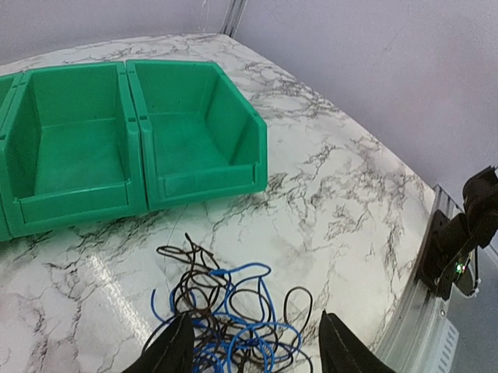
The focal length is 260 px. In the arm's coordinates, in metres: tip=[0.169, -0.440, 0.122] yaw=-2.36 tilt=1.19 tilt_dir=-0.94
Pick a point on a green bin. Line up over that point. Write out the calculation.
Green bin: at (205, 151)
Where the gripper would land: (207, 354)
Gap right in the picture: about -0.025 m
Gap up in the picture: about 0.221 m
Picture right, in the arm's axes = (cos(yaw), sin(yaw)) = (cos(-2.36), sin(-2.36)) = (-0.710, -0.704)
Picture up, in the arm's axes = (-sin(yaw), cos(yaw)) = (0.704, -0.710)
Move = gap right * picture right + gap up * picture up = -0.025 * (-0.710, -0.704) + 0.221 * (0.704, -0.710) = (0.173, -0.139) m
New position = tip + move = (0.169, -0.440) + (0.173, -0.139) = (0.342, -0.579) m
Distance to move = sqrt(0.173^2 + (-0.139)^2) = 0.222 m
Already lined up (within 0.02 m)? 0.222 >= 0.02, so no
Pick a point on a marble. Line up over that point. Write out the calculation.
Marble: at (338, 221)
Where the gripper would land: (207, 354)
Gap right in the picture: about 0.146 m
Gap up in the picture: about 0.157 m
Picture right, in the arm's axes = (cos(yaw), sin(yaw)) = (cos(-2.36), sin(-2.36)) = (-0.710, -0.704)
Picture up, in the arm's axes = (-sin(yaw), cos(yaw)) = (0.704, -0.710)
Move = gap right * picture right + gap up * picture up = 0.146 * (-0.710, -0.704) + 0.157 * (0.704, -0.710) = (0.007, -0.214) m
New position = tip + move = (0.169, -0.440) + (0.007, -0.214) = (0.176, -0.654) m
Distance to move = sqrt(0.007^2 + (-0.214)^2) = 0.214 m
Already lined up (within 0.02 m)? 0.214 >= 0.02, so no
